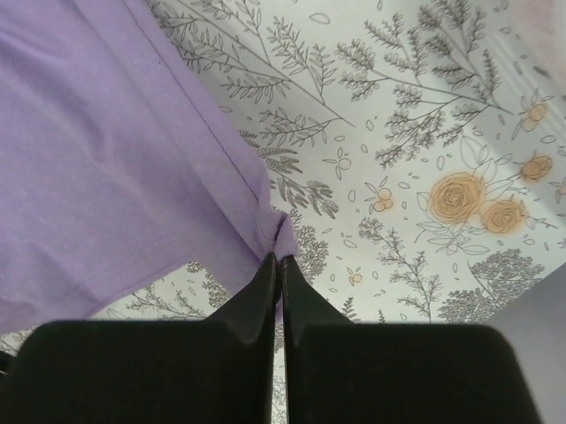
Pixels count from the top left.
(1) When you look at this photo, can you tell me which of the two, point (x=64, y=253) or point (x=230, y=103), is positioned farther away from the camera that took it?
Solution: point (x=64, y=253)
(2) Quick one: depth of point (x=258, y=35)?
Solution: 198mm
(3) Okay, how far behind point (x=142, y=162) does point (x=133, y=258) sit?
Solution: 48mm
(4) Please verify whether the lens is less than 200mm from point (x=137, y=281). Return a boolean.
Solution: false
(5) How far from the camera would you say point (x=505, y=169) is?
Solution: 235mm
